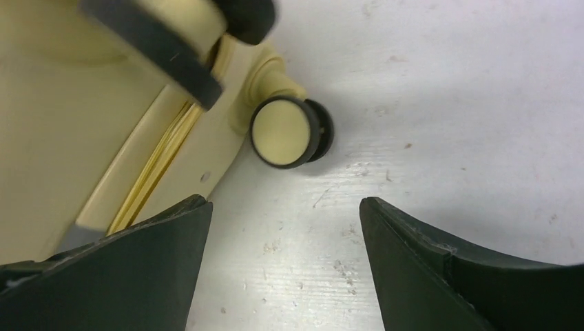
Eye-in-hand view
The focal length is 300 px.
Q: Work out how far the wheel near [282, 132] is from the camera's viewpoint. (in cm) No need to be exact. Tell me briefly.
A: The z-distance from the camera to the wheel near [282, 132] is 22 centimetres.
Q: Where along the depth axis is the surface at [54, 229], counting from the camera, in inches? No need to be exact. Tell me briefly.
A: The surface at [54, 229] appears at a camera distance of 6 inches.
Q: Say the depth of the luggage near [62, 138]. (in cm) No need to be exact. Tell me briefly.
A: Measured from the camera, the luggage near [62, 138] is 14 centimetres away.
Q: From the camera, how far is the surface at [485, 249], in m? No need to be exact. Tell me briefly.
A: The estimated depth of the surface at [485, 249] from the camera is 0.08 metres.
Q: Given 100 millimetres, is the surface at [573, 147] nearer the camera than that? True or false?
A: false
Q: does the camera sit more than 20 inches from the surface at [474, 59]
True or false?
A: false
